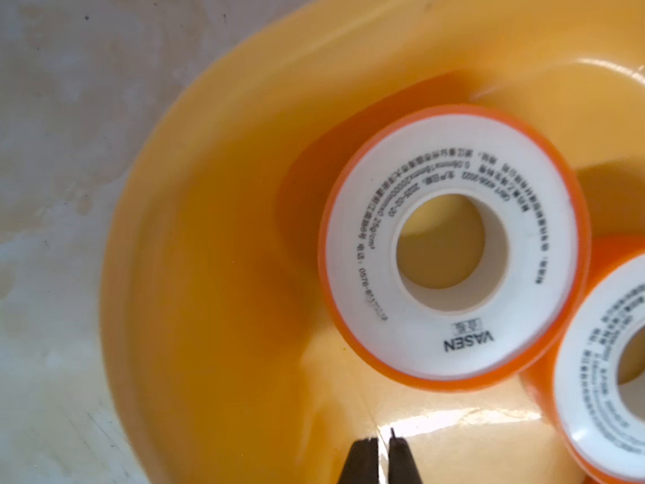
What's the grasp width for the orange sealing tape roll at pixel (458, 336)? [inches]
2.8 in.
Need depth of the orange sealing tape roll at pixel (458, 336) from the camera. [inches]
4.1 in.
